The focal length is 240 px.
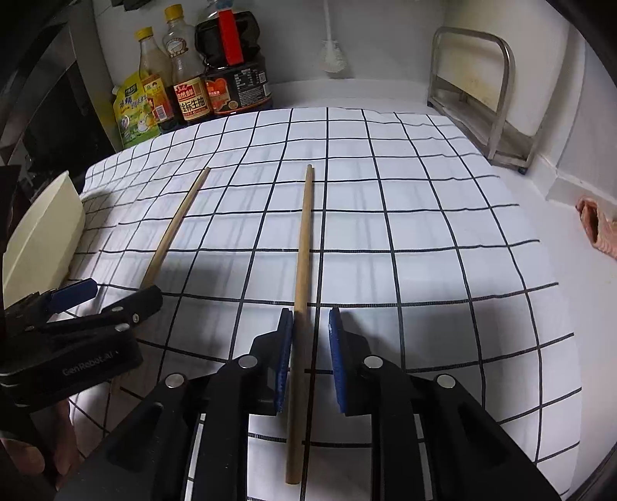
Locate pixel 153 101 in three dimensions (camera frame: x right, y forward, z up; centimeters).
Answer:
(-28.4, 28.3, 29.5)

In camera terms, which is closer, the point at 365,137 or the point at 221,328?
the point at 221,328

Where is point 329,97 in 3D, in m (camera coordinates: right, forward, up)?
(0.034, 0.348, 0.296)

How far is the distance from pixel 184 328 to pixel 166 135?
1.075 ft

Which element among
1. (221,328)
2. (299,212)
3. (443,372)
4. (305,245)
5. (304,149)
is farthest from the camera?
(304,149)

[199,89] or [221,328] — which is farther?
[199,89]

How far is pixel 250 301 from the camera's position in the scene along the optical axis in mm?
141

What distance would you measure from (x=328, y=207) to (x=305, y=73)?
325 mm

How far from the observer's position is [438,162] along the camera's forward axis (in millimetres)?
195

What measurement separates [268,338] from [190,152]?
294 millimetres

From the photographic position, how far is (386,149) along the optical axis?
0.218 m

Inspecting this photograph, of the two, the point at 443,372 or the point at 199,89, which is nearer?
the point at 443,372

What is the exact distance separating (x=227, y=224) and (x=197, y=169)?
120 millimetres

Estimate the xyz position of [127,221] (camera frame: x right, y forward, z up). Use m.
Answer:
(-0.206, 0.207, 0.048)

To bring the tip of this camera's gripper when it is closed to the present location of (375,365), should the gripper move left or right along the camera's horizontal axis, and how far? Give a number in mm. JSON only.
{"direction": "right", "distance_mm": 21}

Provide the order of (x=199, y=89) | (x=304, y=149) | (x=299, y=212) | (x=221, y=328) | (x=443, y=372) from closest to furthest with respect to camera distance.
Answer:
(x=443, y=372) < (x=221, y=328) < (x=299, y=212) < (x=304, y=149) < (x=199, y=89)

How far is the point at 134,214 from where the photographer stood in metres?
0.211

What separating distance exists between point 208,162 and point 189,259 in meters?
0.147

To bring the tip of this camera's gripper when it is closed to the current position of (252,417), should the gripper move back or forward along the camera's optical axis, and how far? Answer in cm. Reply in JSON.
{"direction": "back", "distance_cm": 2.9}

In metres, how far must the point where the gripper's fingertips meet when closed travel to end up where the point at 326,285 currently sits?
0.028

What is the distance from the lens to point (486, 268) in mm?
128

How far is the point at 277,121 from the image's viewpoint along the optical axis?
263 millimetres

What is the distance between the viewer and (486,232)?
0.143 metres

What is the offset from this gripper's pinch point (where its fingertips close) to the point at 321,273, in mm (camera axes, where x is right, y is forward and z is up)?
(6, 18, 30)

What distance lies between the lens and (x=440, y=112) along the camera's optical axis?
29.7 cm

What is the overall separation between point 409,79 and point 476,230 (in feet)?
1.156

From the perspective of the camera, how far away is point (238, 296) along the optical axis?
143mm
